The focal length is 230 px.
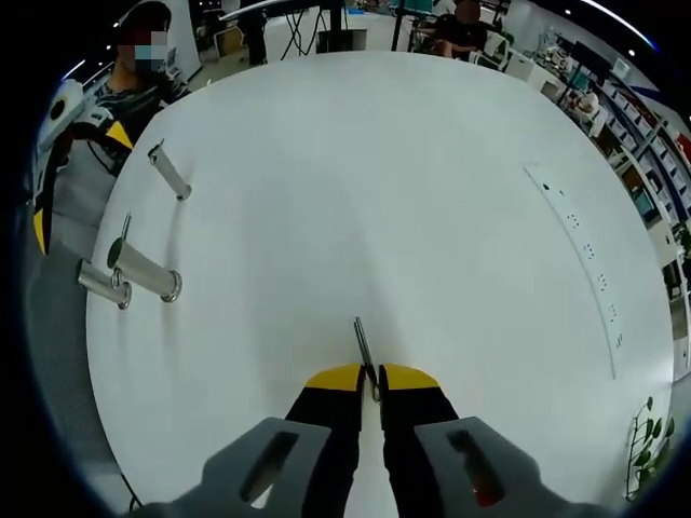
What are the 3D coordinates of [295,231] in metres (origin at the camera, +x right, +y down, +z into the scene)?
(-0.046, -0.023, 0.158)

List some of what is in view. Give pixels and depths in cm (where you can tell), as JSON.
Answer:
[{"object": "power strip", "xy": [582, 259]}, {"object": "cotter pin", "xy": [364, 349], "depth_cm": 12.9}]

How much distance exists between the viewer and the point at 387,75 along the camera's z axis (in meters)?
0.289

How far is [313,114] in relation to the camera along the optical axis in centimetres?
22.1

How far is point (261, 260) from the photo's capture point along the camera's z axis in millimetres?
148

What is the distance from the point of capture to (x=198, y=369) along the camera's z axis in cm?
11.5

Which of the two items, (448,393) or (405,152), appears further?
(405,152)

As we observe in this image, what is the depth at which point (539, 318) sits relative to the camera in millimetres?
140

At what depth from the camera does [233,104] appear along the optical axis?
24.3 cm

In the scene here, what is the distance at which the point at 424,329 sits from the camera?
136mm

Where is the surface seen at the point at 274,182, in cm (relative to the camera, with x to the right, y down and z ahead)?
(-7.2, -6.9, 17.6)

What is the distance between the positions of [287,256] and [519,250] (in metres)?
0.188

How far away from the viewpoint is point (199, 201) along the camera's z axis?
168 millimetres

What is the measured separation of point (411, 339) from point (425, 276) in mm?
43

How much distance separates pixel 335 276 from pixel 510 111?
0.440 meters

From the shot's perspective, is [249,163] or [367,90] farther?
[367,90]

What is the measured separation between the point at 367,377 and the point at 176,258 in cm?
17.3

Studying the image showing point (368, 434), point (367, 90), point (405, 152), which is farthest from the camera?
point (367, 90)
